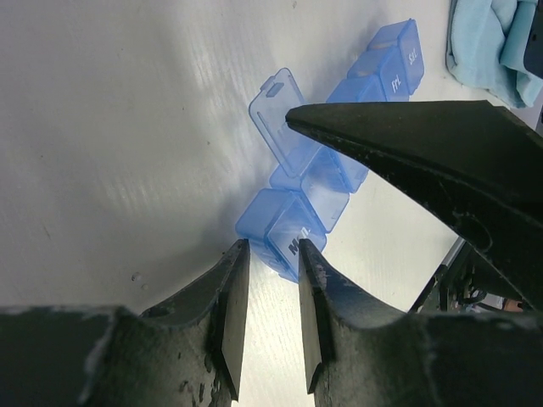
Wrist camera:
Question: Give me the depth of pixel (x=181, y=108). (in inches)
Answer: That's 4.7 inches.

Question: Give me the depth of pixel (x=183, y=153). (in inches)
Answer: That's 4.9 inches.

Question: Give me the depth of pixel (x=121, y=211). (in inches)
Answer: That's 4.3 inches.

